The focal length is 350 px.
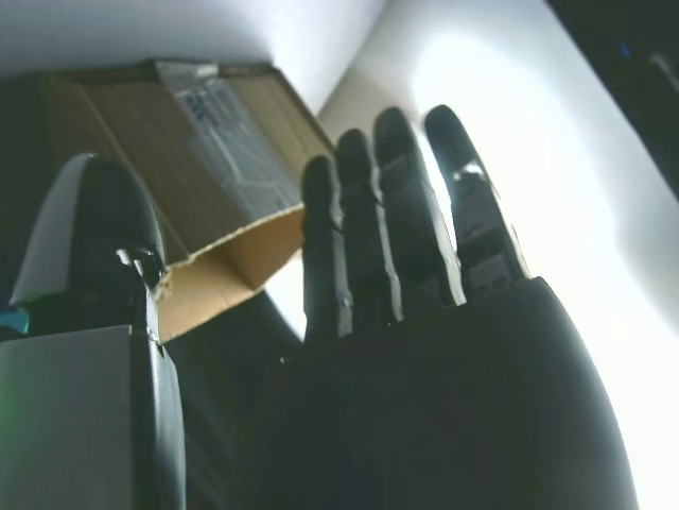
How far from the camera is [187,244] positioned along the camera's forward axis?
0.185 metres

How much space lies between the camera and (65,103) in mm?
184

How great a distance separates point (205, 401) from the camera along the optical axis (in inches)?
33.40

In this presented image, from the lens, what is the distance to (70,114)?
184mm
